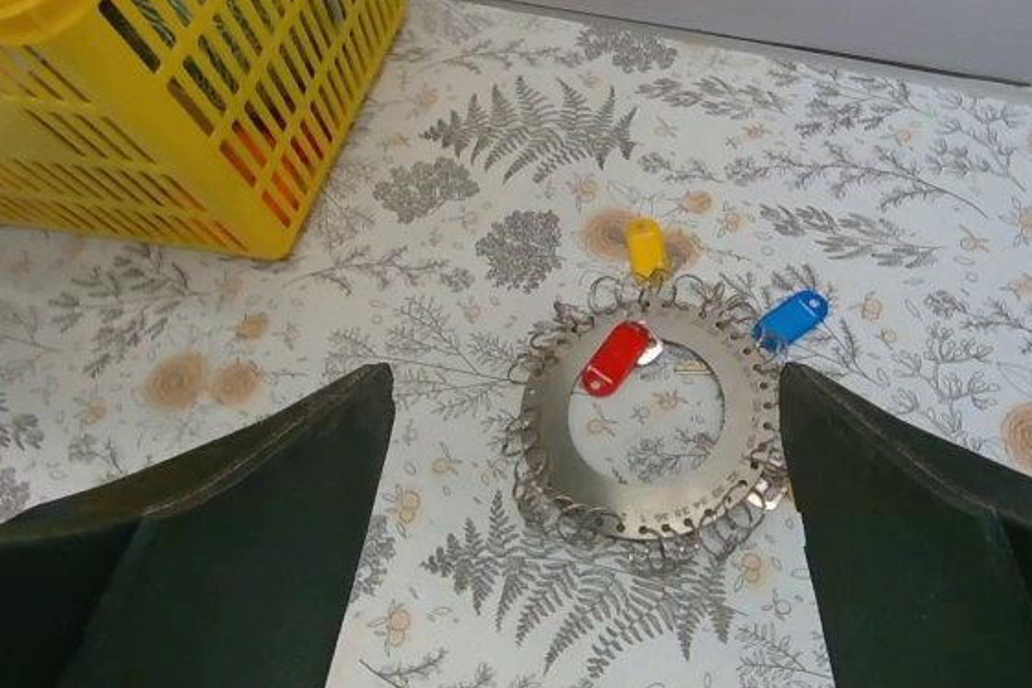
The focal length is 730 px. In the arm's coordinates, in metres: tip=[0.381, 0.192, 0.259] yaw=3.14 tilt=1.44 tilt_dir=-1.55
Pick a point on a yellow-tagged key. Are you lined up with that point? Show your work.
Yellow-tagged key: at (644, 234)
Where the gripper would land if lowered vertically: (651, 592)
Offset right in the picture ≈ 0.006 m
Offset up in the picture ≈ 0.206 m
Picture right, in the arm's axes = (cos(yaw), sin(yaw)) = (cos(3.14), sin(3.14)) = (-1.000, 0.002)
Picture up, in the arm's axes = (-sin(yaw), cos(yaw)) = (-0.002, -1.000)
Move = offset right × picture right + offset up × picture up = 0.006 × (-1.000, 0.002) + 0.206 × (-0.002, -1.000) = (-0.006, -0.206) m
New position = tip + move = (0.381, 0.192) + (-0.006, -0.206) = (0.375, -0.014) m
Distance to move = √((-0.006)² + (-0.206)²) = 0.206 m
Lined up (within 0.02 m)? 0.206 ≥ 0.02, so no
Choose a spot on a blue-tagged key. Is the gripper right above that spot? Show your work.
Blue-tagged key: at (786, 322)
Where the gripper would land if lowered vertically: (651, 592)
Offset right in the picture ≈ 0.083 m
Offset up in the picture ≈ 0.140 m
Picture right, in the arm's axes = (cos(yaw), sin(yaw)) = (cos(3.14), sin(3.14)) = (-1.000, 0.002)
Picture up, in the arm's axes = (-sin(yaw), cos(yaw)) = (-0.002, -1.000)
Move = offset right × picture right + offset up × picture up = 0.083 × (-1.000, 0.002) + 0.140 × (-0.002, -1.000) = (-0.083, -0.140) m
New position = tip + move = (0.381, 0.192) + (-0.083, -0.140) = (0.298, 0.052) m
Distance to move = √((-0.083)² + (-0.140)²) = 0.163 m
Lined up (within 0.02 m)? 0.163 ≥ 0.02, so no
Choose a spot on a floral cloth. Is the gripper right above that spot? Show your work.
Floral cloth: at (983, 236)
Where the gripper would land if lowered vertically: (651, 592)
Offset right in the picture ≈ 0.207 m
Offset up in the picture ≈ 0.194 m
Picture right, in the arm's axes = (cos(yaw), sin(yaw)) = (cos(3.14), sin(3.14)) = (-1.000, 0.002)
Picture up, in the arm's axes = (-sin(yaw), cos(yaw)) = (-0.002, -1.000)
Move = offset right × picture right + offset up × picture up = 0.207 × (-1.000, 0.002) + 0.194 × (-0.002, -1.000) = (-0.207, -0.194) m
New position = tip + move = (0.381, 0.192) + (-0.207, -0.194) = (0.174, -0.002) m
Distance to move = √((-0.207)² + (-0.194)²) = 0.284 m
Lined up (within 0.02 m)? 0.284 ≥ 0.02, so no
